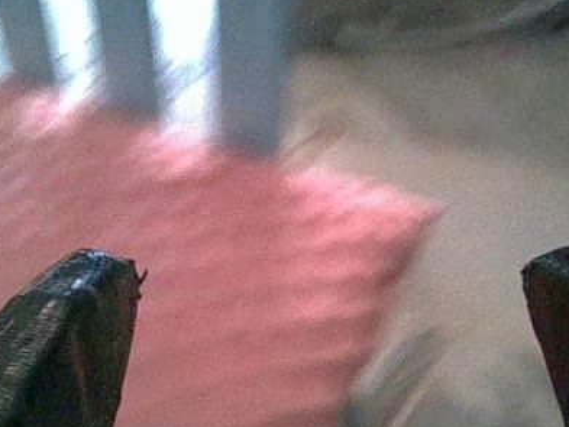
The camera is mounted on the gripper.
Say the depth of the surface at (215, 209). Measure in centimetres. 30.5 centimeters
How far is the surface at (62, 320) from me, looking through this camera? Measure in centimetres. 7.2 centimeters
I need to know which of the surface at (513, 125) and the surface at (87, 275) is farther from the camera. the surface at (513, 125)
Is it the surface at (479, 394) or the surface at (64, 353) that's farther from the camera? the surface at (479, 394)
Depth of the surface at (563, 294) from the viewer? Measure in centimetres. 8.8 centimeters
